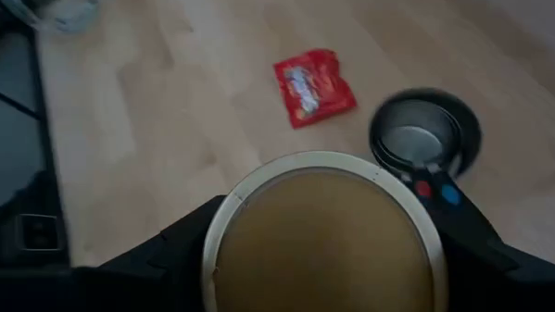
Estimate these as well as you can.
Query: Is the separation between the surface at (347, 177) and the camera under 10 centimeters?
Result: Yes
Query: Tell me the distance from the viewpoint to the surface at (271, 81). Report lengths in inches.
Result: It's about 13.8 inches away.
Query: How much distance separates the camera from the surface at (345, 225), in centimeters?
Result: Roughly 7.6 centimeters from the viewpoint.
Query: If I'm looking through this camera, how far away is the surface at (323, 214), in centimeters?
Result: 7.7 centimeters.
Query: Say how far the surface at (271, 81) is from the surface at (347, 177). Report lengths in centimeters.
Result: Best guess: 28.8 centimeters.
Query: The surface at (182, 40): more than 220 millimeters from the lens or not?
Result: Yes
